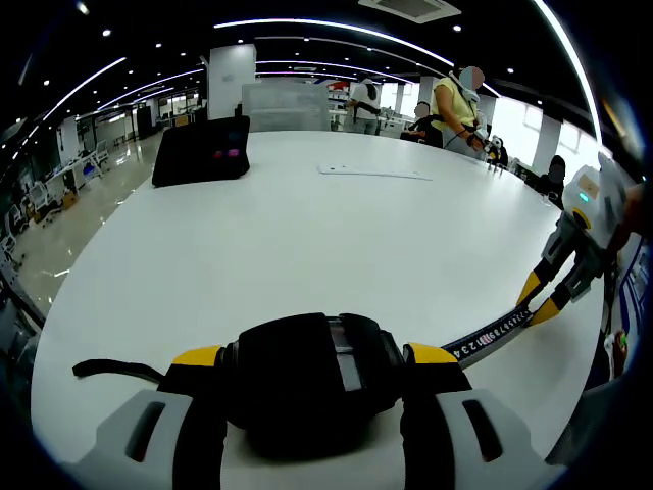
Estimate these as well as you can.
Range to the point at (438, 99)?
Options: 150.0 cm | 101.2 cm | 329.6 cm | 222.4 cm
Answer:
101.2 cm
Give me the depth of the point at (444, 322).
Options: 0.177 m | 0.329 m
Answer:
0.177 m
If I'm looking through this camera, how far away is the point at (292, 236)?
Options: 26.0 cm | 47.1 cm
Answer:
26.0 cm
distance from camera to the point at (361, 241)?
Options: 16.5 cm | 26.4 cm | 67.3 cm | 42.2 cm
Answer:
26.4 cm
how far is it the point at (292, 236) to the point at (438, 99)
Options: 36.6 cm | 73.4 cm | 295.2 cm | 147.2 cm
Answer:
147.2 cm
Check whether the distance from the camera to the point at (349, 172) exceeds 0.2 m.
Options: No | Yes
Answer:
Yes
